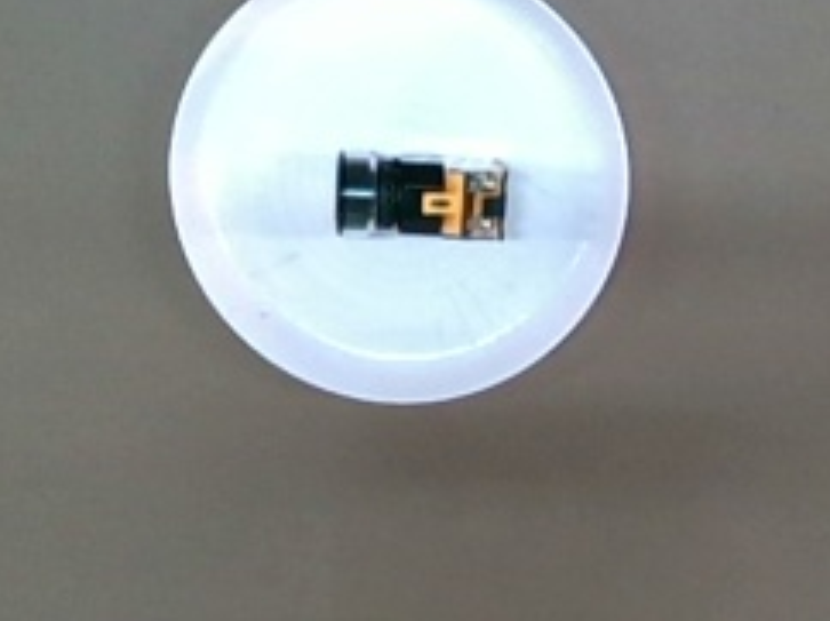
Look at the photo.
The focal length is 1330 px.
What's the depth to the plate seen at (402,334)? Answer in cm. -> Close to 57.0 centimetres.
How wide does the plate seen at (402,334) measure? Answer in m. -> Best guess: 0.185 metres.
